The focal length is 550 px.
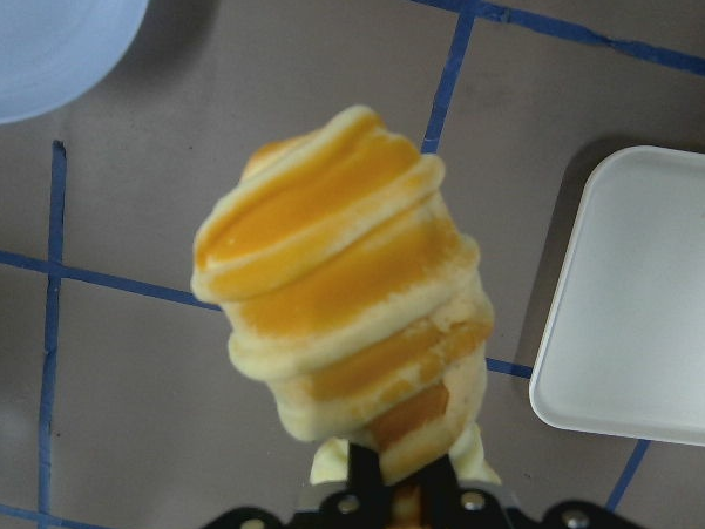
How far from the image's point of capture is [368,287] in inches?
5.12

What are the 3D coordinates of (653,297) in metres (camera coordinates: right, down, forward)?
(0.221, 0.024, 0.399)

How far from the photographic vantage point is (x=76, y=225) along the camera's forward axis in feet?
1.288

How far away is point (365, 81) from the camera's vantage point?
35.4 centimetres

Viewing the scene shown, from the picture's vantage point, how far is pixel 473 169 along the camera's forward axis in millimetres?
372

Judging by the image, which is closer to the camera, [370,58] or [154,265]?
[370,58]

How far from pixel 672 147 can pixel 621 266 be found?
0.288 ft

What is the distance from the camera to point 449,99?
35.6 centimetres

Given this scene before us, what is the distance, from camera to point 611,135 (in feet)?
1.186

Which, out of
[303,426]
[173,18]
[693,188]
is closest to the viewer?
[303,426]

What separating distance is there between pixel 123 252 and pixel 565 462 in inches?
15.30

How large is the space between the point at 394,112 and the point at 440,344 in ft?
0.837

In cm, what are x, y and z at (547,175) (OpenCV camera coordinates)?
(13.3, -6.1, 37.2)

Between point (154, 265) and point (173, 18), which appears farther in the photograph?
point (154, 265)

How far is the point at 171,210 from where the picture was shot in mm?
387

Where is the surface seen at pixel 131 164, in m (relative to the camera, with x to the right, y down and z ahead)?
(-0.152, -0.069, 0.376)

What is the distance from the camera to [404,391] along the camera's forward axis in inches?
5.20

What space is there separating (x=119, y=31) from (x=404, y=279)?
12.07 inches

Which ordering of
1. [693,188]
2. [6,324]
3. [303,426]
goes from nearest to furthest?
[303,426] → [693,188] → [6,324]

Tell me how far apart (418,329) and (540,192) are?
27.5cm

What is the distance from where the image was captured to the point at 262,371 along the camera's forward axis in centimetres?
13.2

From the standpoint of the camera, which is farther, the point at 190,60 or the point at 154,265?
the point at 154,265

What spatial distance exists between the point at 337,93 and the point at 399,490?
10.99 inches
